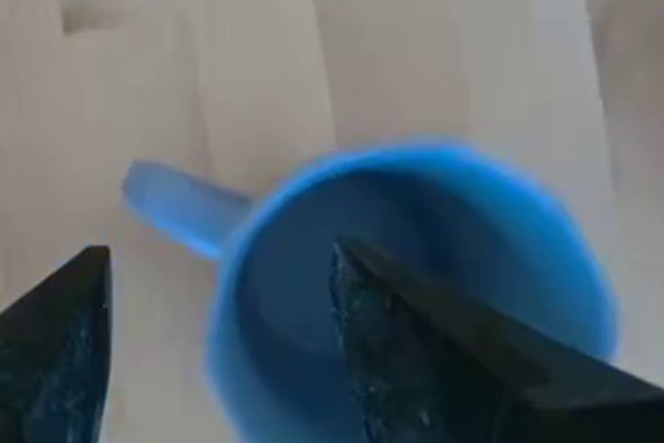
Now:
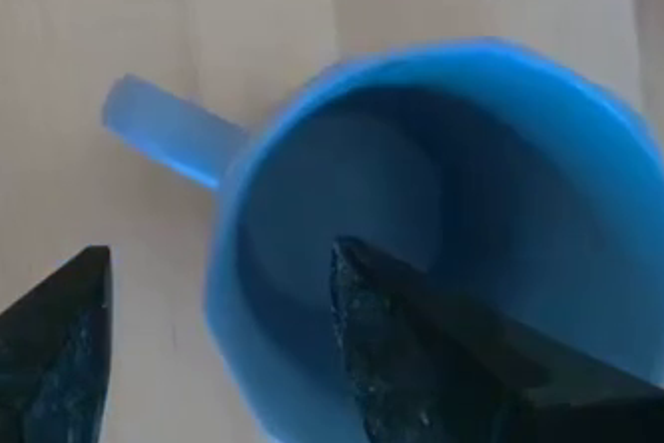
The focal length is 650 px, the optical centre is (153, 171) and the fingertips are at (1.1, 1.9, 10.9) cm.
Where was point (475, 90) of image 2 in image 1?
[437, 183]
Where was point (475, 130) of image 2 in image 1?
[447, 211]
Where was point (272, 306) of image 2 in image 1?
[270, 355]
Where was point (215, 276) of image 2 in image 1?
[218, 329]
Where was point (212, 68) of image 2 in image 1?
[220, 143]
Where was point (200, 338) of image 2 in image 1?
[202, 387]
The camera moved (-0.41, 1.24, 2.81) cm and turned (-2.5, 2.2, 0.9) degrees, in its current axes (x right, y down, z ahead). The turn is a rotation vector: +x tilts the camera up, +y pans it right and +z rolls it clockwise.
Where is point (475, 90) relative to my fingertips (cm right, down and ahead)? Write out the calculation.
In image 1: (437, 183)
Lens distortion: small
Corrected for the turn = (437, 183) rotated by (2.5, -2.2, -0.9) degrees = (408, 150)
Parallax in x = 408 - 475 = -67 px
Pixels from centre = 408 - 153 = 255 px
Depth = (focal length * move right - pixels from centre * move ahead) / parallax = (650 * (-0.41) - 255 * 2.81) / (-67) = (-266.5 - 716.55) / (-67) = -983.05 / (-67) = 14.7 cm
Right of the camera = (x - centre x) * depth / focal length = (475 - 153) * 14.7 / 650 = 7.3 cm
Down from the camera = (y - centre y) * depth / focal length = (90 - 171) * 14.7 / 650 = -1.8 cm
From the fingertips = (right, down, depth) - fingertips = (7.3, -1.8, 14.7) - (1.1, 1.9, 10.9) = (6.2, -3.7, 3.8) cm
Would closing now pinch that exact spot? no
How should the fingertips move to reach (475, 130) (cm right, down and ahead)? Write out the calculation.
In image 1: (447, 211)
Lens distortion: small
Corrected for the turn = (447, 211) rotated by (2.5, -2.2, -0.9) degrees = (417, 178)
Parallax in x = 417 - 475 = -58 px
Pixels from centre = 417 - 153 = 264 px
Depth = (focal length * move right - pixels from centre * move ahead) / parallax = (650 * (-0.41) - 264 * 2.81) / (-58) = (-266.5 - 741.84) / (-58) = -1008.34 / (-58) = 17.4 cm
Right of the camera = (x - centre x) * depth / focal length = (475 - 153) * 17.4 / 650 = 8.6 cm
Down from the camera = (y - centre y) * depth / focal length = (130 - 171) * 17.4 / 650 = -1.1 cm
From the fingertips = (right, down, depth) - fingertips = (8.6, -1.1, 17.4) - (1.1, 1.9, 10.9) = (7.5, -3.0, 6.5) cm
Would closing now pinch that exact spot? no
